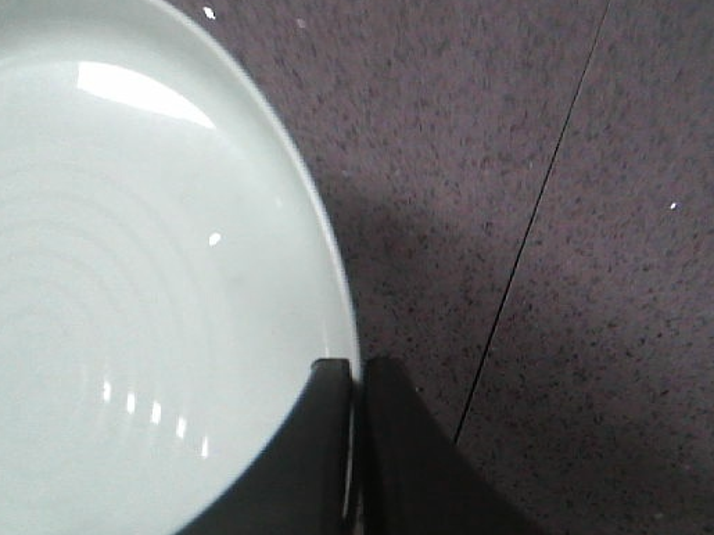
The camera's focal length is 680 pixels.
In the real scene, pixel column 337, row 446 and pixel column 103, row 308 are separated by 3.6 in, point to point.
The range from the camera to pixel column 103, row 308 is 6.2 in.
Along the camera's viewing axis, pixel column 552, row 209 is 14.3 in out.
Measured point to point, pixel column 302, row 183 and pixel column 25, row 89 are 3.1 in apart.
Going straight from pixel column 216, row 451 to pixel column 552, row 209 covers 10.3 in.
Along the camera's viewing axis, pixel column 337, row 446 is 3.5 in out.
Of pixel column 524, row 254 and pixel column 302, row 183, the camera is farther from pixel column 524, row 254.
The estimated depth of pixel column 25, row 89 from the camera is 6.6 in.
